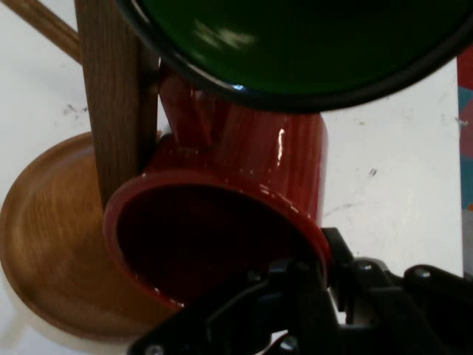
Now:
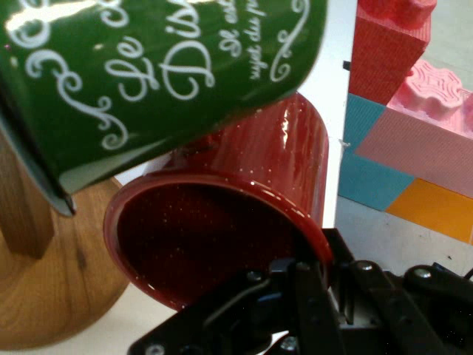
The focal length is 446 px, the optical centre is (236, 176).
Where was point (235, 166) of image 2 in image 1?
moved
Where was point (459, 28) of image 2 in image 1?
out of view
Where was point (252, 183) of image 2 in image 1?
moved
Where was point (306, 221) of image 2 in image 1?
moved
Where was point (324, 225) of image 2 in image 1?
[449, 214]
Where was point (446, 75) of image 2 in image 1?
out of view
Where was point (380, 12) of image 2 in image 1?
out of view
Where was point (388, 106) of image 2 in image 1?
out of view
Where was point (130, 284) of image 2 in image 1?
hidden
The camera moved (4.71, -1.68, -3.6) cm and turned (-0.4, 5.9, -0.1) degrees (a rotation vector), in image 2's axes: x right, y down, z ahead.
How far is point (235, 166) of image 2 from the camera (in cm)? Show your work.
Same point in image 1: it moved, so can't triangulate
Estimated depth ~ 14.8 cm
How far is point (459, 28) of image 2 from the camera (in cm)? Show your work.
Same point in image 1: out of view, so can't triangulate
Estimated depth ~ 178.3 cm
